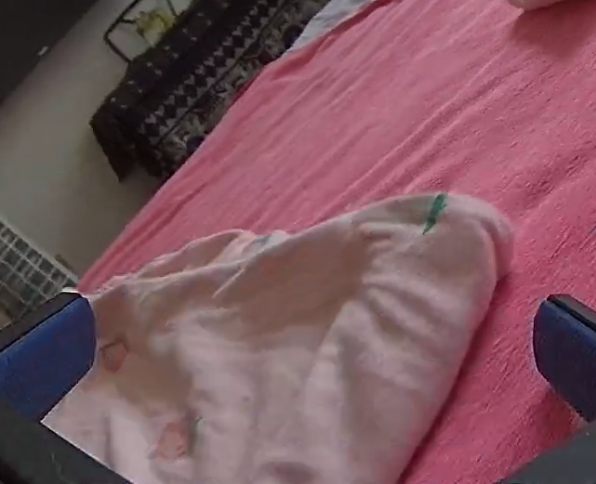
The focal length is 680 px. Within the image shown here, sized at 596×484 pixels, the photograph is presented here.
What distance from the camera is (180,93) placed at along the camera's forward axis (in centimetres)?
168.4

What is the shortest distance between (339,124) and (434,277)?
292 millimetres

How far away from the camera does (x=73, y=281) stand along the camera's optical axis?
1549mm

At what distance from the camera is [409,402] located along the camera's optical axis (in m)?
0.18

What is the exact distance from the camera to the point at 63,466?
0.229 feet

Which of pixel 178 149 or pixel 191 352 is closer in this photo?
pixel 191 352

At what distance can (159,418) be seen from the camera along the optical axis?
0.30 metres

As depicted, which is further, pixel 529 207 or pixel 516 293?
pixel 529 207

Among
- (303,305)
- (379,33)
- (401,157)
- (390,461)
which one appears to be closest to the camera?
(390,461)

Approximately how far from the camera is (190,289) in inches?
13.11

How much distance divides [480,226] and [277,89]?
562 mm

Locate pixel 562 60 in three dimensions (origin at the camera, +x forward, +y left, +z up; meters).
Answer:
(0.279, -0.115, 0.076)

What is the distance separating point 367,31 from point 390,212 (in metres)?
0.44

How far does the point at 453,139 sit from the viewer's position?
316 mm

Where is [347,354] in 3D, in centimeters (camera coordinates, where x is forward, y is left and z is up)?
(19.9, -1.4, -3.2)

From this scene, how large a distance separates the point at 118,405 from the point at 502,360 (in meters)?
0.23

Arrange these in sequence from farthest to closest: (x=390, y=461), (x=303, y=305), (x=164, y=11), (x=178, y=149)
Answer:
(x=164, y=11) > (x=178, y=149) > (x=303, y=305) > (x=390, y=461)

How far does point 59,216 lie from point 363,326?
5.573 ft

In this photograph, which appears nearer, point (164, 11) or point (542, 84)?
point (542, 84)

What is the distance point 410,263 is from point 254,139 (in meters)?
0.47

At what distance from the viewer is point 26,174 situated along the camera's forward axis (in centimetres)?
172.9

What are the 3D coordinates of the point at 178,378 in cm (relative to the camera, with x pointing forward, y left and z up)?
(30.3, 5.2, -6.1)

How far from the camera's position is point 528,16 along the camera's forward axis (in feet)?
1.12
